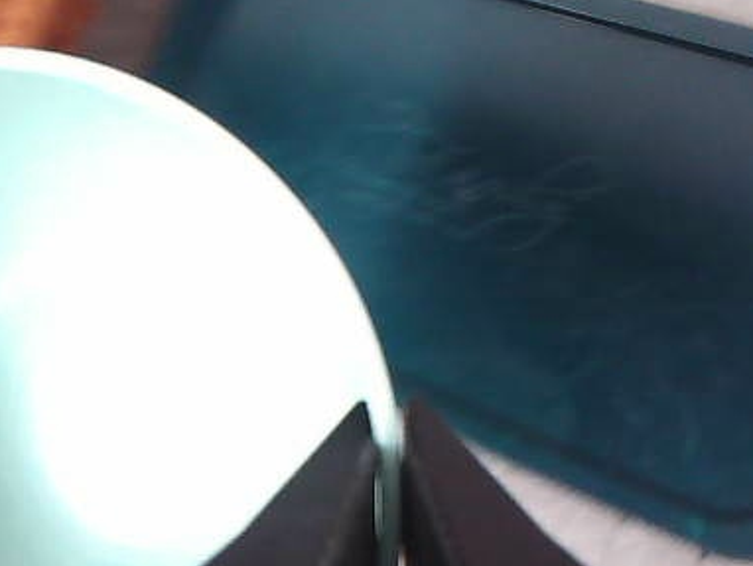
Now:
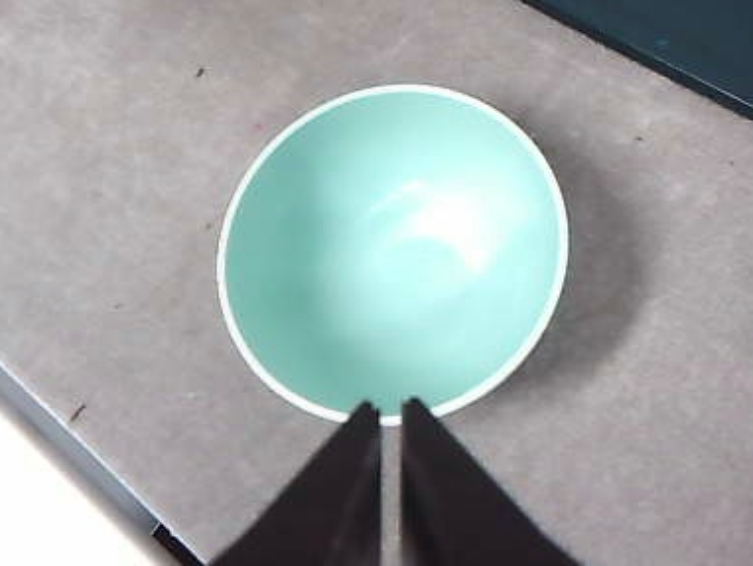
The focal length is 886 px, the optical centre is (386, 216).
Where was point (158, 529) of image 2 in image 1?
out of view
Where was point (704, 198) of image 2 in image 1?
out of view
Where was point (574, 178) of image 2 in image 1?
hidden
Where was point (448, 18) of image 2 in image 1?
hidden
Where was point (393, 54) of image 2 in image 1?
hidden
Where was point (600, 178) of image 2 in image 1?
hidden
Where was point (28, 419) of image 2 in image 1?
out of view
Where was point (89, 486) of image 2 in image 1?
out of view
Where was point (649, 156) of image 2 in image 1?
hidden
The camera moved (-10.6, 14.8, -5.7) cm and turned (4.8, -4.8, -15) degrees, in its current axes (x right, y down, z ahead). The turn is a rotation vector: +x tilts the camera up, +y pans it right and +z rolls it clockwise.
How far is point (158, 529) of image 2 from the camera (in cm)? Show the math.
Match in image 1: out of view, so can't triangulate
Estimated depth ~ 34.1 cm
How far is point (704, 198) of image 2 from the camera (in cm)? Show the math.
Match in image 1: out of view, so can't triangulate
Estimated depth ~ 33.1 cm
